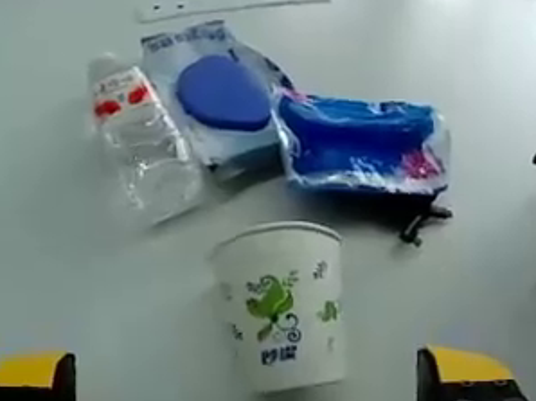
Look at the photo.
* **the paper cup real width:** 6.1 cm.
